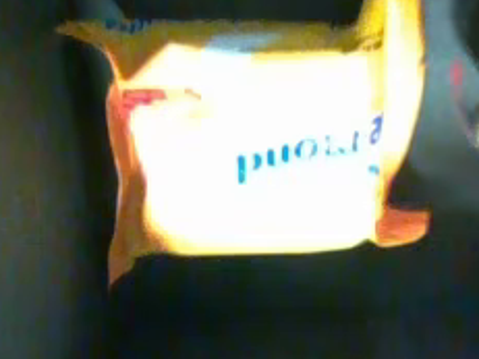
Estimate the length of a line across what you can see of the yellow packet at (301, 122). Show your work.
Real size ≈ 6.6 cm
Edge pixels: (115, 153), (420, 103)
Size in pixels = √((420 - 115)² + (153 - 103)²) = 309 px
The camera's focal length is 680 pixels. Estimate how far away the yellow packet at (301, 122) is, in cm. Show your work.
Distance from the camera = focal length × real size / size in pixels = 680 × 6.6 / 309 = 14.5 cm
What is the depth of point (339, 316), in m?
0.181
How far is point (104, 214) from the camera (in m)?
0.164
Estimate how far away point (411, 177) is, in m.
0.170
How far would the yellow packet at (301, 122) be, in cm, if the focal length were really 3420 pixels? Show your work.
Distance from the camera = focal length × real size / size in pixels = 3420 × 6.6 / 309 = 73.0 cm
